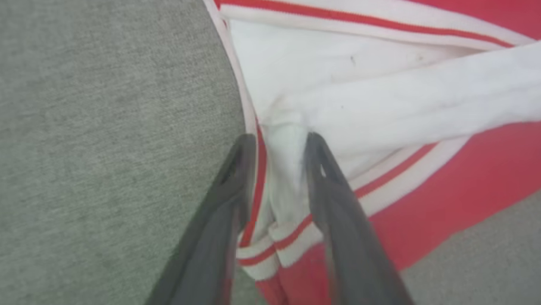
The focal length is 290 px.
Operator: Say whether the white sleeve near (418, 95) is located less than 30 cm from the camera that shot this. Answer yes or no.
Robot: Yes.
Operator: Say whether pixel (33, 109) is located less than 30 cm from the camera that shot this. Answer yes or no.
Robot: Yes.
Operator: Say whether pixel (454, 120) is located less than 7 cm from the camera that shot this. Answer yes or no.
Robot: No.
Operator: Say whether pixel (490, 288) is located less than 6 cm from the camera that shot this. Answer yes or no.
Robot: No.
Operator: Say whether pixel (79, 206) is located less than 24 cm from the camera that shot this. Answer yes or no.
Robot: Yes.
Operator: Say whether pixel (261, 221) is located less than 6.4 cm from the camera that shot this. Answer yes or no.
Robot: No.
